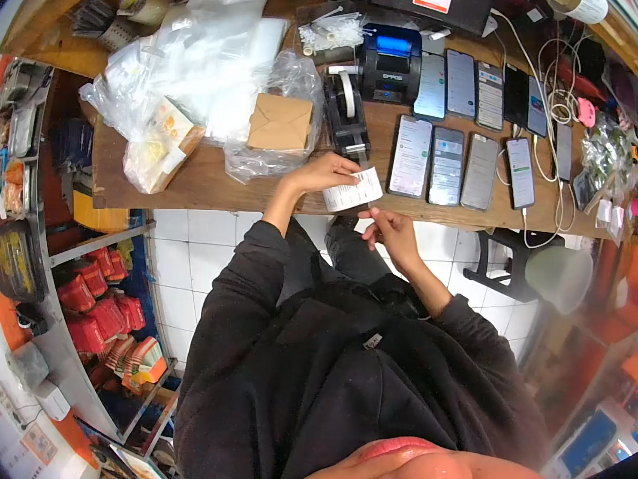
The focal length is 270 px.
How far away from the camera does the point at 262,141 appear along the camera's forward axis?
0.43 m

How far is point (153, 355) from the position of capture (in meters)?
1.32

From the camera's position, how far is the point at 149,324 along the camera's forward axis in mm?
1385

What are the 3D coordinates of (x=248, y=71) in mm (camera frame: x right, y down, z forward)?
(-142, -323, 425)

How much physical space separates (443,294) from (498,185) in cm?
32.5

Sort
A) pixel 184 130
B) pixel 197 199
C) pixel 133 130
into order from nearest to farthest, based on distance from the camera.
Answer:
1. pixel 133 130
2. pixel 184 130
3. pixel 197 199

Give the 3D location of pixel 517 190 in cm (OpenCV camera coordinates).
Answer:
(46.4, -11.5, 48.5)

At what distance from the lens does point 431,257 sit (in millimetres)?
1370

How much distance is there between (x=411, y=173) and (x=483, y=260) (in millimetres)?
976

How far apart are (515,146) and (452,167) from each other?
0.19 metres

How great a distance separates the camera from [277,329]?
0.29m

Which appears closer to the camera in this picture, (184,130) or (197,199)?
(184,130)

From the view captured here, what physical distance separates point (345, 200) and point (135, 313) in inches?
61.49

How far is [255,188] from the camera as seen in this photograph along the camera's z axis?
0.50m

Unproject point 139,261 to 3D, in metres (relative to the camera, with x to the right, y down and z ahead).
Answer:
(-1.072, 0.135, 1.305)

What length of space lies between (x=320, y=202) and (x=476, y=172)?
34.9 centimetres

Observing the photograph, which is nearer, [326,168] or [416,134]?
[326,168]

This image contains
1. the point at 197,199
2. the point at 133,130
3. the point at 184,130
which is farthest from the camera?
the point at 197,199

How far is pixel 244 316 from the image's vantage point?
1.023ft

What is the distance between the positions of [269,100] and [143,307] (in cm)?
154.8

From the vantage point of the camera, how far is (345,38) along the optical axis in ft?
1.19

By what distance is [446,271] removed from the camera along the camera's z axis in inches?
54.87
